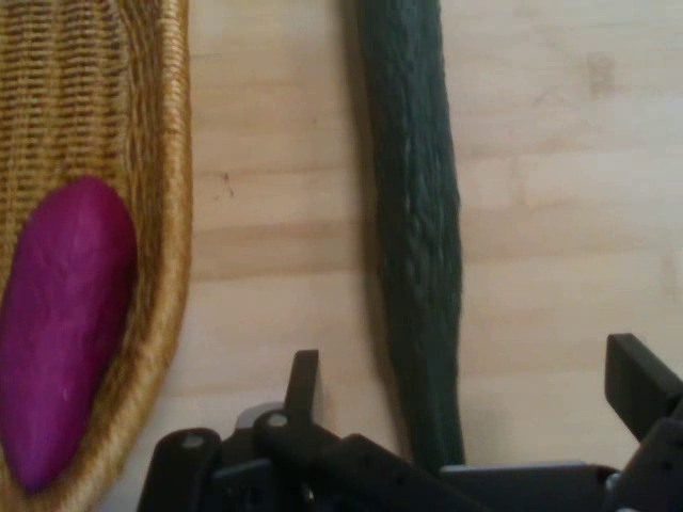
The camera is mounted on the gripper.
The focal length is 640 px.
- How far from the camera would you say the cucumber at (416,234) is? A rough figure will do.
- around 25 centimetres
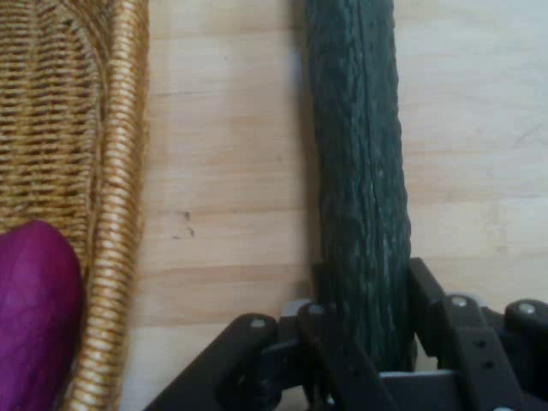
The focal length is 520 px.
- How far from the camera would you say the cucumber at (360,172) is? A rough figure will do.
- around 17 centimetres
